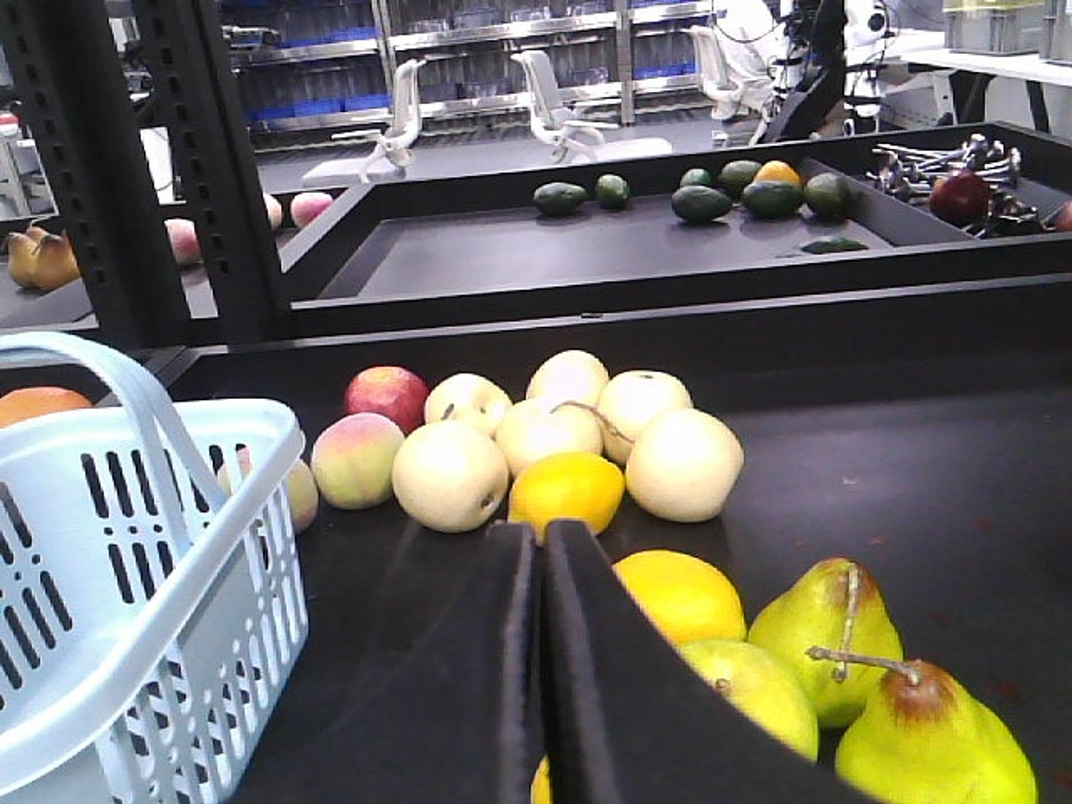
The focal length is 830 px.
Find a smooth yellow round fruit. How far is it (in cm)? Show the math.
Pixel: (563, 484)
Edge pixels: (510, 497), (622, 497)
Size in pixels = 622 − 510 = 112 px
True size ≈ 8.1 cm
Distance from the camera = focal length × true size / size in pixels = 830 × 8.1 / 112 = 60.0 cm
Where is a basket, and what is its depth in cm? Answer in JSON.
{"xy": [154, 623], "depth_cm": 32.0}
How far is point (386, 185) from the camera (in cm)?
159.5
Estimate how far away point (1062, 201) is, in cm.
126.4
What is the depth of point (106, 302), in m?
0.867
